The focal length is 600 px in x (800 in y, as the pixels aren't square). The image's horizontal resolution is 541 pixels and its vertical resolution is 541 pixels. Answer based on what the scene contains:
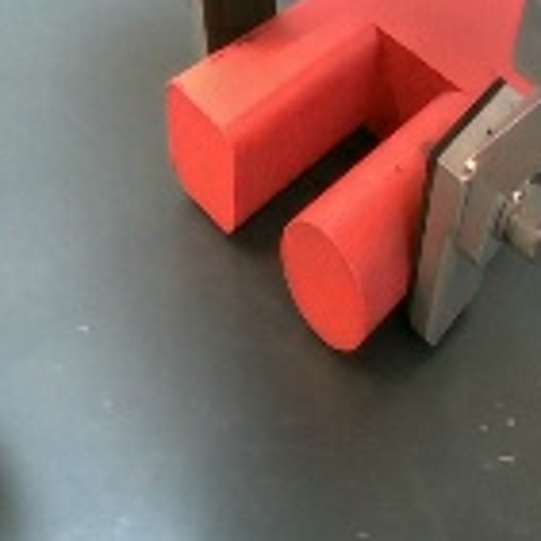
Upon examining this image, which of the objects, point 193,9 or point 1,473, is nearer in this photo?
point 1,473

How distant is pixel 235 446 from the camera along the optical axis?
0.12 m

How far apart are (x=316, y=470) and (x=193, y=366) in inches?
1.24

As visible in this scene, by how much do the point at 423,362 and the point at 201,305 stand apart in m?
0.05

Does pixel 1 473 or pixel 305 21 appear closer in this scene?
pixel 1 473

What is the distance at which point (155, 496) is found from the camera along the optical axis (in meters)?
0.11

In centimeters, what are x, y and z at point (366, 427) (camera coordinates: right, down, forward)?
(2.0, 2.5, 12.2)

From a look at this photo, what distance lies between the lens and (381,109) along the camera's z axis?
164mm

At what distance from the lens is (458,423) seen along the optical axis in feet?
0.40

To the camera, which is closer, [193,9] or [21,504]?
[21,504]

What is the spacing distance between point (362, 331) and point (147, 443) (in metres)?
0.05

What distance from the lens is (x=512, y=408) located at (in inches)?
4.92

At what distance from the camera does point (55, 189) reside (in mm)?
156

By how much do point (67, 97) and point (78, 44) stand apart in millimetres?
20

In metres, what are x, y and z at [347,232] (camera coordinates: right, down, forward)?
(0.015, -0.006, 0.118)

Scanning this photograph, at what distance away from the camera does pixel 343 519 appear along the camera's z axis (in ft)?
0.37

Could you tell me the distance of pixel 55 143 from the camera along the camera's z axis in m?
0.17

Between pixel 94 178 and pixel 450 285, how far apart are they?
3.64 inches

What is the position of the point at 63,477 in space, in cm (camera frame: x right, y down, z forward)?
(-4.0, 3.0, 11.6)

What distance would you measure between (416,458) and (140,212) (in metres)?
0.08

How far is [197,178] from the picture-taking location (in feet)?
0.48
